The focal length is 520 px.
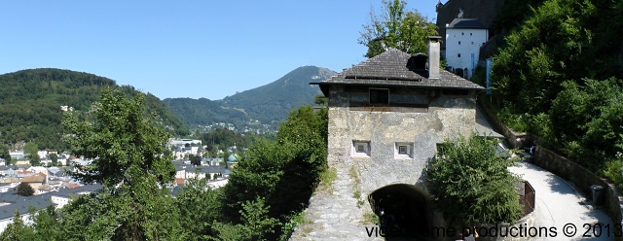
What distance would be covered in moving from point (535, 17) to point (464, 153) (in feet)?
79.4

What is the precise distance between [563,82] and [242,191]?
1860cm

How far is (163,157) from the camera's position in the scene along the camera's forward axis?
2523 centimetres

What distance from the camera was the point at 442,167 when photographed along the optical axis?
1591 centimetres

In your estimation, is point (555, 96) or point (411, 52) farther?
point (411, 52)

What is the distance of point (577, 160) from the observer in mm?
21047

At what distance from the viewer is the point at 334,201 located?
14.7 m

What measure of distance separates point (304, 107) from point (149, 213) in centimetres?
2025

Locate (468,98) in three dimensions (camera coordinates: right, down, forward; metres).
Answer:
(5.10, -0.71, 16.77)

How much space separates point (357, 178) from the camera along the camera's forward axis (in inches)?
650

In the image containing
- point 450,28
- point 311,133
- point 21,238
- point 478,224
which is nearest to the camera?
point 478,224

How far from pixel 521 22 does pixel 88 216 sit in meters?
36.5

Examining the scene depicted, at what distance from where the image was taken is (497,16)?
5175 centimetres

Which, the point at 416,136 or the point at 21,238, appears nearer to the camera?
the point at 416,136

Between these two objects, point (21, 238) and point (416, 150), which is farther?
point (21, 238)

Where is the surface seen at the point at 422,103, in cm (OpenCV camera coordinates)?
(358, -55, 1661)

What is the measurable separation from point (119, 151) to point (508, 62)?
25895 mm

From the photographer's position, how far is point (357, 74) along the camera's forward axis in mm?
16469

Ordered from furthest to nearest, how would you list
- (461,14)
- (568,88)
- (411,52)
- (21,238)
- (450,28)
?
1. (461,14)
2. (450,28)
3. (21,238)
4. (411,52)
5. (568,88)

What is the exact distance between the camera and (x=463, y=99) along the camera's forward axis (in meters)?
16.8

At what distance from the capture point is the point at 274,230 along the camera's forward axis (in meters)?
18.9

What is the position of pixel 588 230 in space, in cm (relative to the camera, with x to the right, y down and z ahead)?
(831, 331, 1552)

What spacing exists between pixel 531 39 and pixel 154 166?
82.8 ft
